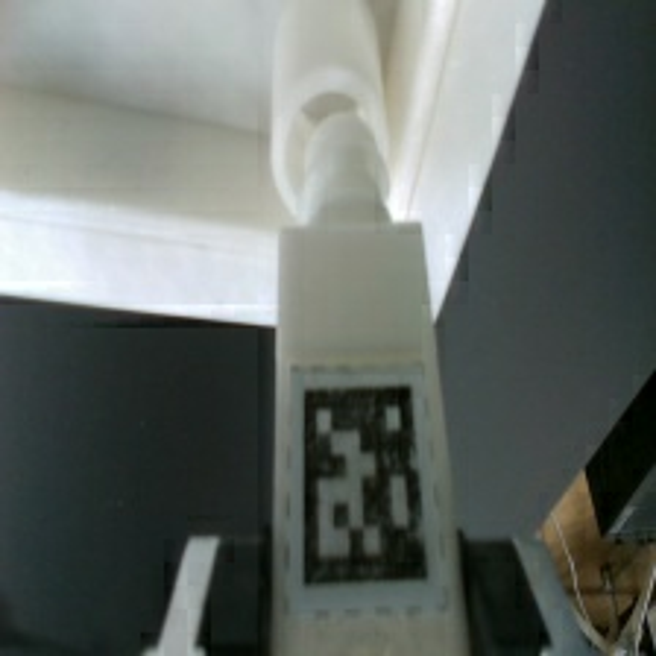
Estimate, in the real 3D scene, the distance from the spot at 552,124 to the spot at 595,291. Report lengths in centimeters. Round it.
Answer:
7 cm
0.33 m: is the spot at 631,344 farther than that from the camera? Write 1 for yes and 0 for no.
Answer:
0
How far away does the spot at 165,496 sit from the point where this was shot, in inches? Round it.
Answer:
11 in
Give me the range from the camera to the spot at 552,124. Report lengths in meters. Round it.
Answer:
0.16 m
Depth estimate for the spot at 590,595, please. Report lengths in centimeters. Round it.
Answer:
178 cm
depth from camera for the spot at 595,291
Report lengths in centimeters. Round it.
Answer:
21 cm
